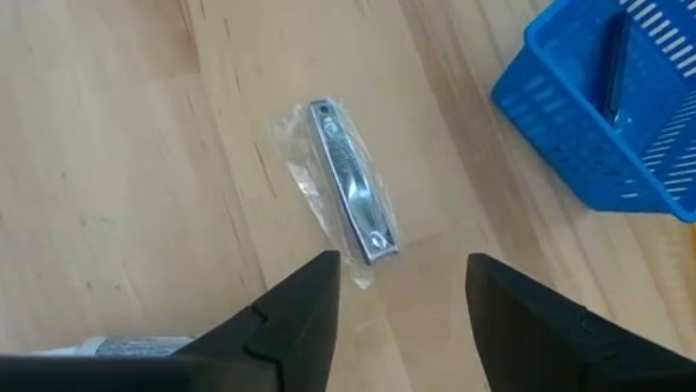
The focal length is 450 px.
At what distance from the camera does the wrapped metal clipper at column 344, row 200 appear (mm)? No need to be exact. Just the number. 200
At what distance from the camera does the surface at column 595, row 61 appear (mm)? No need to be exact. Just the number. 261
At what distance from the camera does the surface at column 310, row 275 appear (mm)? No need to be exact. Just the number. 89
